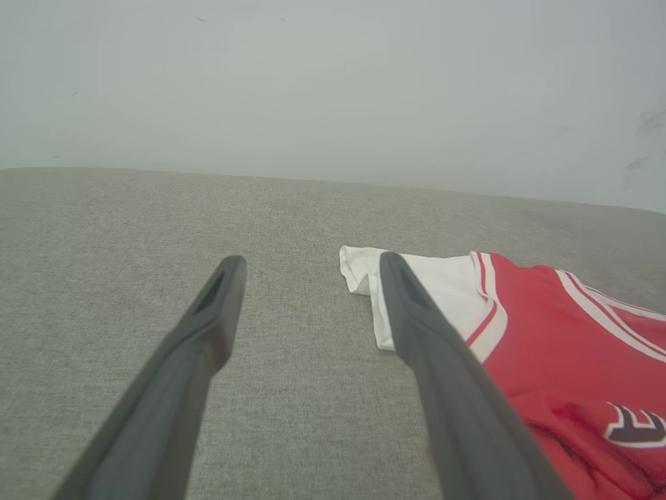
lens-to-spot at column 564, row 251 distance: 0.36 metres
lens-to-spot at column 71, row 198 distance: 0.34 metres
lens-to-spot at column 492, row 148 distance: 0.63 metres
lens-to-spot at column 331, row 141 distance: 0.60 metres
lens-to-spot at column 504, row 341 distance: 0.25 metres
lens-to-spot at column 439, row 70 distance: 0.54 metres
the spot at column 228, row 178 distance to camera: 0.45 metres
